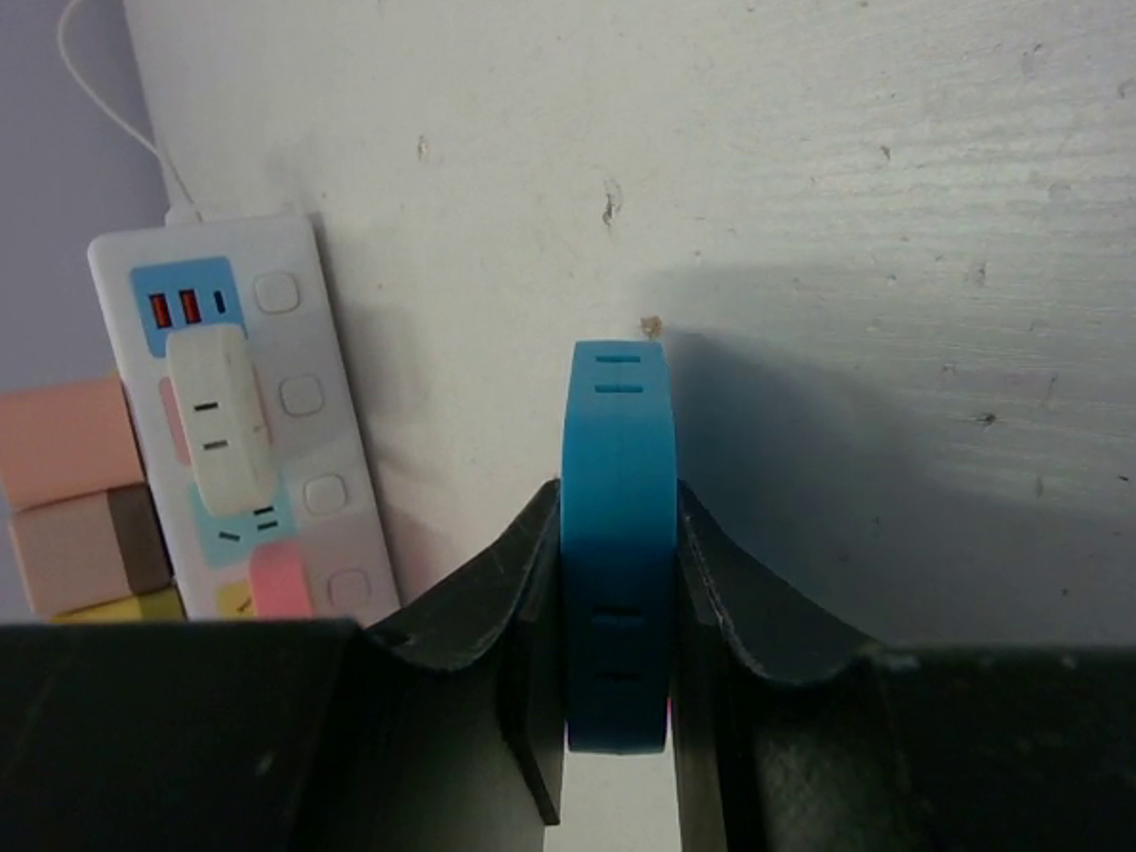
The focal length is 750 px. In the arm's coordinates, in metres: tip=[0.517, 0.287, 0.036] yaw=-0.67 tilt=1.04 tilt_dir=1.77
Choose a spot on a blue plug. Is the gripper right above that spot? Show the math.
Blue plug: pixel (616, 450)
Spot straight below the gripper: (689, 475)
Offset right in the picture ≈ 0.027 m, after correcting for the viewing angle (in raw pixels, the point is left of the landing spot)
Offset up in the picture ≈ 0.023 m
Picture right, in the arm's axes = (cos(yaw), sin(yaw)) = (cos(-0.67), sin(-0.67)) = (0.784, -0.621)
Picture up, in the arm's axes = (-sin(yaw), cos(yaw)) = (0.621, 0.784)
Move = offset right · picture right + offset up · picture up = 0.027 · (0.784, -0.621) + 0.023 · (0.621, 0.784) = (0.035, 0.001) m
New position = tip + move = (0.517, 0.287) + (0.035, 0.001) = (0.552, 0.288) m
Distance to move = √(0.035² + 0.001²) = 0.035 m
Lined up (within 0.02 m)? 0.035 ≥ 0.02, so no
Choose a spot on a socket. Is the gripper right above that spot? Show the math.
Socket: pixel (307, 347)
Spot straight below the gripper: (689, 475)
Offset right in the picture ≈ -0.203 m
Offset up in the picture ≈ -0.003 m
Picture right, in the arm's axes = (cos(yaw), sin(yaw)) = (cos(-0.67), sin(-0.67)) = (0.784, -0.621)
Picture up, in the arm's axes = (-sin(yaw), cos(yaw)) = (0.621, 0.784)
Move = offset right · picture right + offset up · picture up = -0.203 · (0.784, -0.621) + (-0.003) · (0.621, 0.784) = (-0.161, 0.124) m
New position = tip + move = (0.517, 0.287) + (-0.161, 0.124) = (0.356, 0.411) m
Distance to move = √((-0.161)² + 0.124²) = 0.203 m
Lined up (within 0.02 m)? 0.203 ≥ 0.02, so no
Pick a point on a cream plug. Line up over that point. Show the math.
Cream plug: pixel (214, 412)
Spot straight below the gripper: (689, 475)
Offset right in the picture ≈ -0.184 m
Offset up in the picture ≈ -0.018 m, after correcting for the viewing angle (in raw pixels, the point is above the landing spot)
Picture right, in the arm's axes = (cos(yaw), sin(yaw)) = (cos(-0.67), sin(-0.67)) = (0.784, -0.621)
Picture up, in the arm's axes = (-sin(yaw), cos(yaw)) = (0.621, 0.784)
Move = offset right · picture right + offset up · picture up = -0.184 · (0.784, -0.621) + (-0.018) · (0.621, 0.784) = (-0.155, 0.100) m
New position = tip + move = (0.517, 0.287) + (-0.155, 0.100) = (0.362, 0.387) m
Distance to move = √((-0.155)² + 0.100²) = 0.184 m
Lined up already (within 0.02 m)? 0.184 ≥ 0.02, so no
